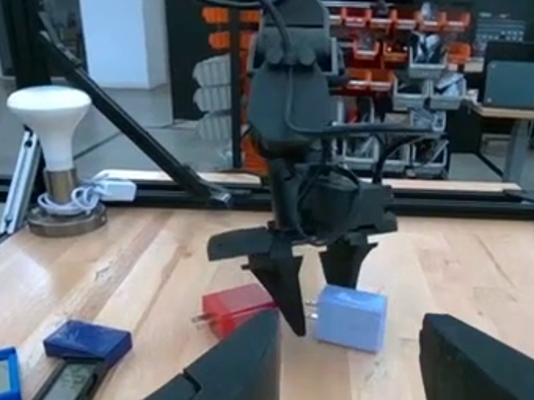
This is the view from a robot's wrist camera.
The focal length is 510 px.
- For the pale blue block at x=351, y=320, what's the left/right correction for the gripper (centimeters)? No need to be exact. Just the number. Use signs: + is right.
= 3
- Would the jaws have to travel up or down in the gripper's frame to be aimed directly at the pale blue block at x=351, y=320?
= down
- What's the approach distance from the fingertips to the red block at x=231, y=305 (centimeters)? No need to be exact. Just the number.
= 31
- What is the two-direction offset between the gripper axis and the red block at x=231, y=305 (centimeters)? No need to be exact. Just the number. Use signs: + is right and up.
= [-7, -15]
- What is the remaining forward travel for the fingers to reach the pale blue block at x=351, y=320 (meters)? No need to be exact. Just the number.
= 0.29
